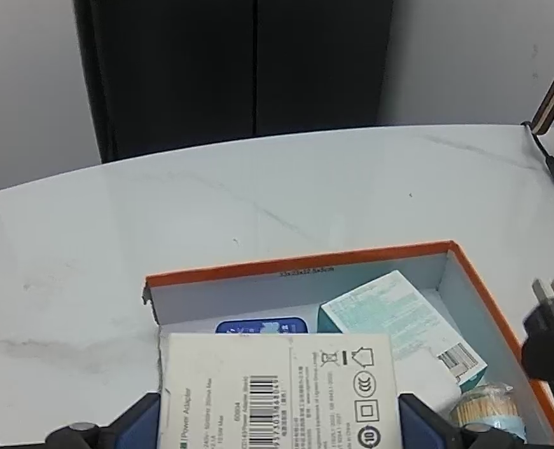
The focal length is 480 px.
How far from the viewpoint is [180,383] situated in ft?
0.449

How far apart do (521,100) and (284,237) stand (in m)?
0.812

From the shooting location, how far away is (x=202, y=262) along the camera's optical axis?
1.275 ft

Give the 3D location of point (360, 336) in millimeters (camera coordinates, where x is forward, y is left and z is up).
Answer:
(149, -27, -36)

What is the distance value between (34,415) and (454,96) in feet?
3.950

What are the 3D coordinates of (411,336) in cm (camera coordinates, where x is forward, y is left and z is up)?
(29.1, -8.7, -7.1)

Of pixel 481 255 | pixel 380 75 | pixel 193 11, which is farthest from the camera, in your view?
pixel 380 75

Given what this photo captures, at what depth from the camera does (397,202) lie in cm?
46.2

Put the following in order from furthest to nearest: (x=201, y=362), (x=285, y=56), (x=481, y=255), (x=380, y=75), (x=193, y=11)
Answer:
(x=380, y=75), (x=285, y=56), (x=193, y=11), (x=481, y=255), (x=201, y=362)

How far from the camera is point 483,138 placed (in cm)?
58.7

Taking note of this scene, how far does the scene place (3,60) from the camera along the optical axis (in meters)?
0.988

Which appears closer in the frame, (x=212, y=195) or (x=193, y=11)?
(x=212, y=195)

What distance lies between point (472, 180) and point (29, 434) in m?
0.491

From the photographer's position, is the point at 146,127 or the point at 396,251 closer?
the point at 396,251

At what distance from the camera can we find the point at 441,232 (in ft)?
1.416

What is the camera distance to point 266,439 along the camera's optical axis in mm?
126

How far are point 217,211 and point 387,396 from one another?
327 mm

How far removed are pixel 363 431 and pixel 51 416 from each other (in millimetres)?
238

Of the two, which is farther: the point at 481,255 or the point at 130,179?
the point at 130,179

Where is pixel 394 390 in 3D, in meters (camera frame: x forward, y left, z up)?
(0.136, -0.036, -0.050)

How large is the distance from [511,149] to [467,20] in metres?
0.651

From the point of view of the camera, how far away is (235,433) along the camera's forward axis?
0.127 m

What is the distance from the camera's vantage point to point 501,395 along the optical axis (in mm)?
241
